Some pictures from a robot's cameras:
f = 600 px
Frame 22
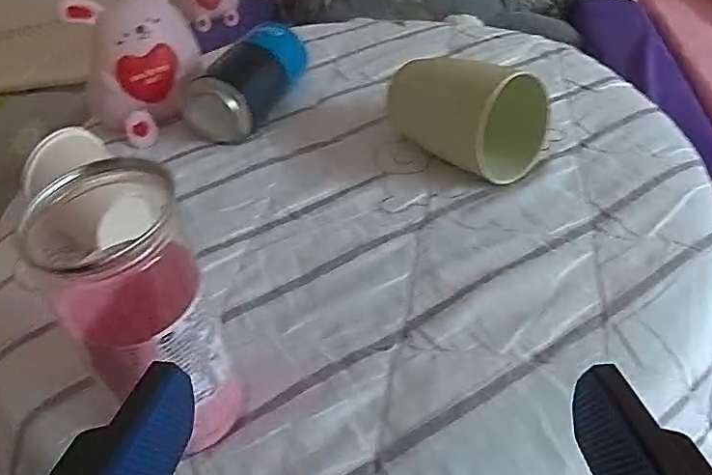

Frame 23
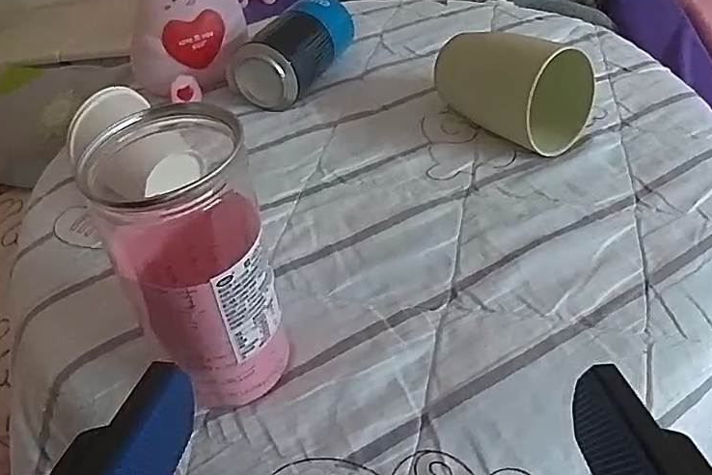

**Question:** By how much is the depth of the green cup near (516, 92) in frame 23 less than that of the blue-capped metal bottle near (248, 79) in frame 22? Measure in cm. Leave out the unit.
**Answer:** 8.4

